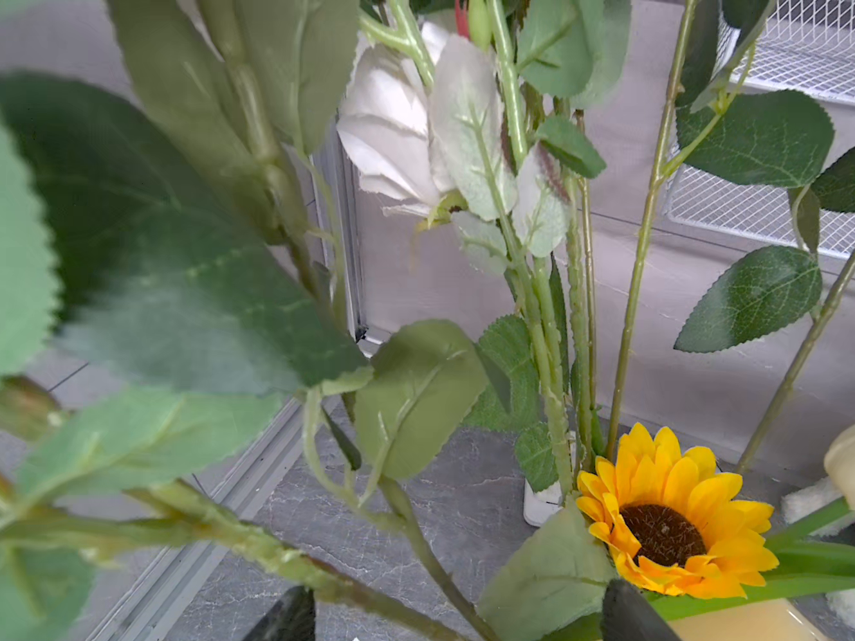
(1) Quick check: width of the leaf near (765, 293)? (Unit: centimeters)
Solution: Around 2.8 cm, I'd say.
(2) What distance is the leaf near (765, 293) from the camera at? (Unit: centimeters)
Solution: I'd say 16.8 cm.
